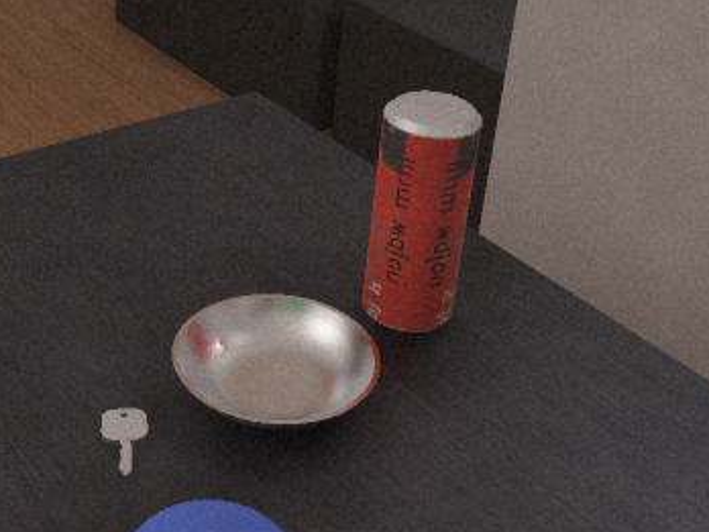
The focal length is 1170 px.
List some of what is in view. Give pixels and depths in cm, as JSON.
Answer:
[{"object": "key", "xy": [125, 433], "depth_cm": 59.3}, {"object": "can", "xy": [420, 208], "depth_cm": 64.4}]

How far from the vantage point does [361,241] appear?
0.773 metres

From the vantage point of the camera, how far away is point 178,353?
620 millimetres

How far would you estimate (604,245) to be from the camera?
1143 millimetres

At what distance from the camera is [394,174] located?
0.641m

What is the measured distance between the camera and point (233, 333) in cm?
66.1

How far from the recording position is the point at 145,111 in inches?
87.92

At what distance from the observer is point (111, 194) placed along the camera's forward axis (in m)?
0.793

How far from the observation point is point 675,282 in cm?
109.2
